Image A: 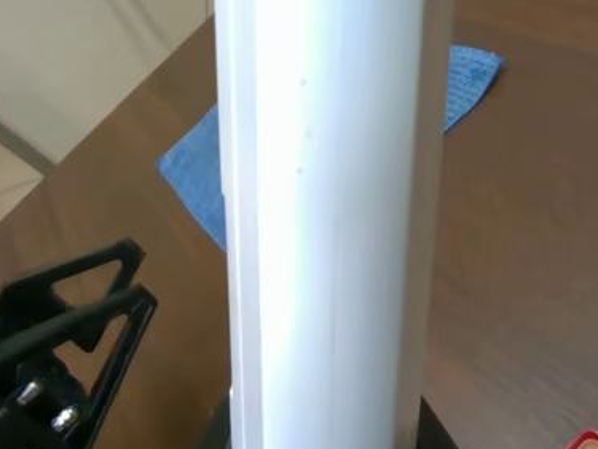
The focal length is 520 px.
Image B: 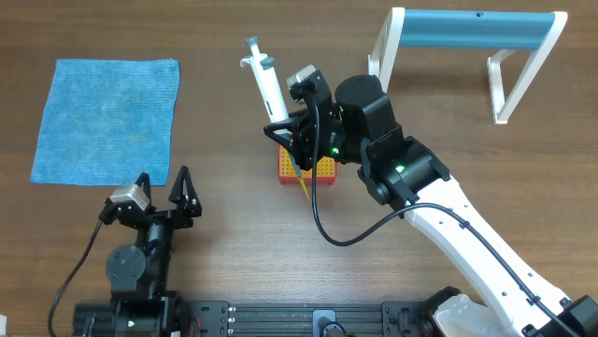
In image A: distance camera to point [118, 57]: 1247 mm.
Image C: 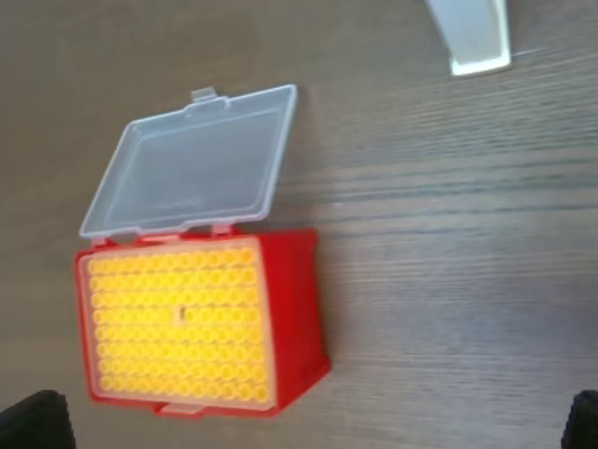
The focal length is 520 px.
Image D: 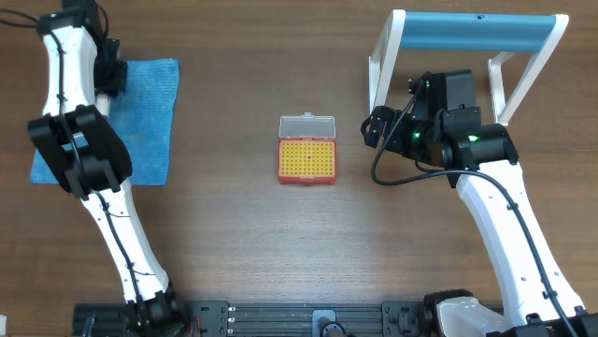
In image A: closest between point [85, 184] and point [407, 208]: Point [407, 208].
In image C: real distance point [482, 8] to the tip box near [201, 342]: 192 mm.
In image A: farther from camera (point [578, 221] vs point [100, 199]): Point [100, 199].
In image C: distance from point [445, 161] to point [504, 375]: 106 mm.
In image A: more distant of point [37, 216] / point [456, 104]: Point [37, 216].
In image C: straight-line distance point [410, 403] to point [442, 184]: 113 mm.
